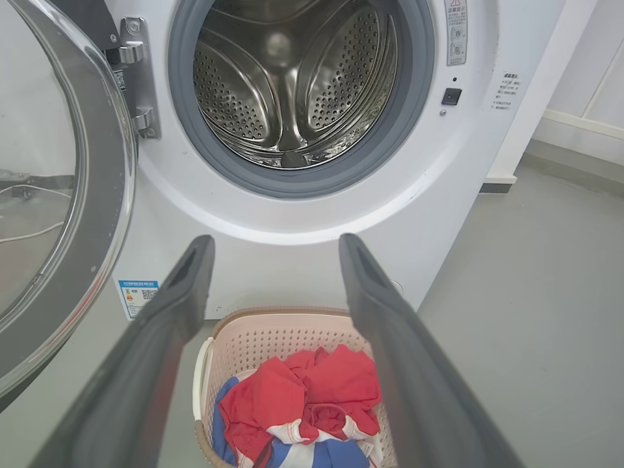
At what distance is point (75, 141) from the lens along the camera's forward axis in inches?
10.52

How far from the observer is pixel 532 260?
0.995 m

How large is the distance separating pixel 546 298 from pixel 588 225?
20.77 inches

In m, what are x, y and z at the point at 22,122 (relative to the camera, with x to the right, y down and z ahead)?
(-0.230, -0.089, 0.226)

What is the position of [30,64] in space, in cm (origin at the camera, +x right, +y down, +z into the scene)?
(-20.9, -12.7, 21.0)

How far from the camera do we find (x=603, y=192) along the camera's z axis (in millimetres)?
1428

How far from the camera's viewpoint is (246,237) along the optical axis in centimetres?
52.3

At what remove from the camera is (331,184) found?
19.94 inches

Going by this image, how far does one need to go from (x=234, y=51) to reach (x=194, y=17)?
0.381m

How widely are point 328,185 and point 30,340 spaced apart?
0.406 metres

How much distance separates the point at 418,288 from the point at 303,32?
60.4 centimetres

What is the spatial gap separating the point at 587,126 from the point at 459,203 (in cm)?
162.5

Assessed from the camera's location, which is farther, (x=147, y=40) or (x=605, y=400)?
(x=605, y=400)

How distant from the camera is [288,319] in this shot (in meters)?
0.547

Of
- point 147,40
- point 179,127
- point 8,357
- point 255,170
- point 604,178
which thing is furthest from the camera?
point 604,178

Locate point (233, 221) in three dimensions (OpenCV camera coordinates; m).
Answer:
(-0.130, -0.020, 0.517)

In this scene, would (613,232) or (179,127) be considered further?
(613,232)

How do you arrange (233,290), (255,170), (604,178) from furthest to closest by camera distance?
(604,178), (233,290), (255,170)

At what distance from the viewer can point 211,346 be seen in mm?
465

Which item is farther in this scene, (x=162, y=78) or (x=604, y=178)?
(x=604, y=178)

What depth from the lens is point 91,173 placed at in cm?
28.5

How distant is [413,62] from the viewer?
16.37 inches

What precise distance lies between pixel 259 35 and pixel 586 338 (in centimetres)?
101.5
